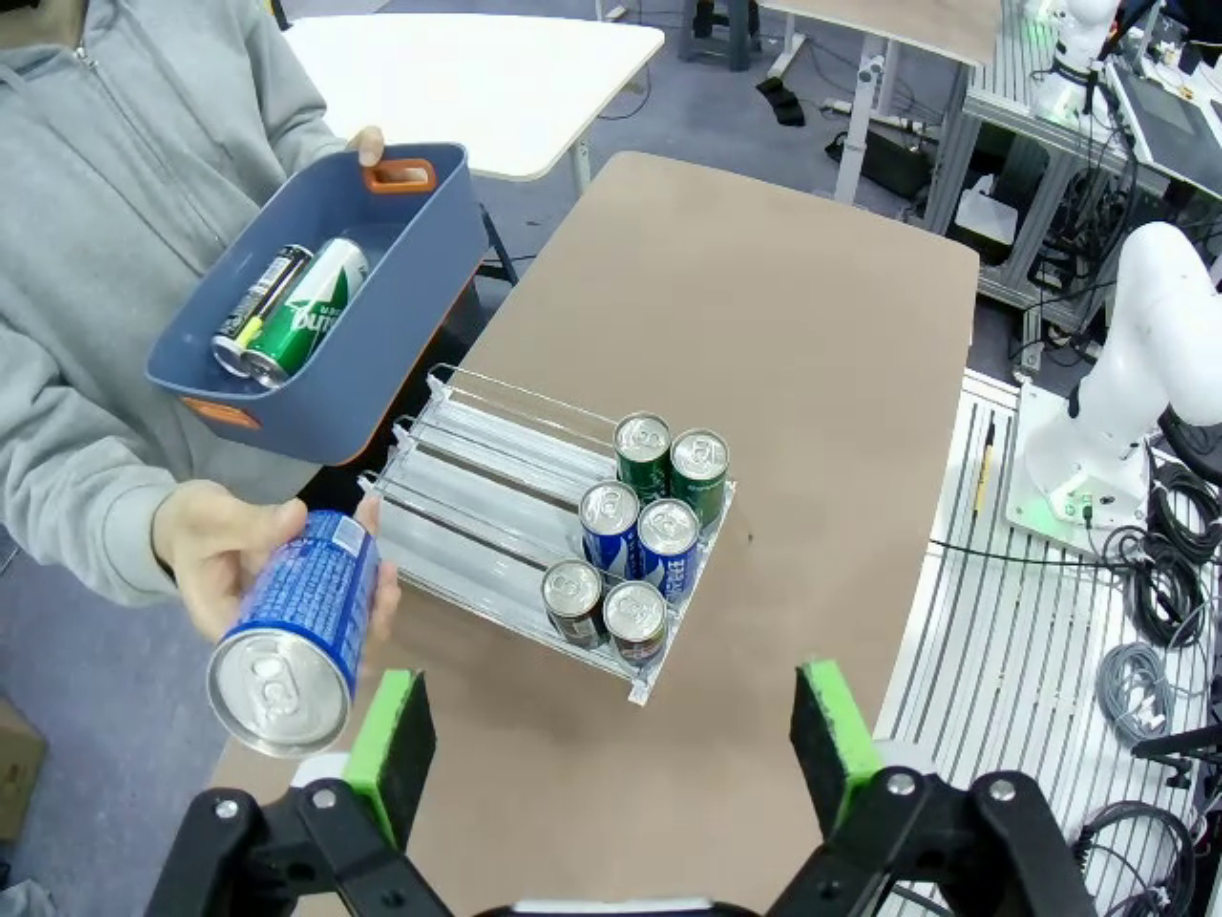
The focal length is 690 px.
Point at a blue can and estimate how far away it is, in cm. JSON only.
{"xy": [669, 526], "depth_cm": 56.5}
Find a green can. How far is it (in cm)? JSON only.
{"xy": [294, 329], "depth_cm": 50.1}
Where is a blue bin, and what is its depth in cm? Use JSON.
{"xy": [367, 339], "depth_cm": 49.2}
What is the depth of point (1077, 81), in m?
1.220
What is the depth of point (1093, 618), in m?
0.755
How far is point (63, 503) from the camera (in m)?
0.384
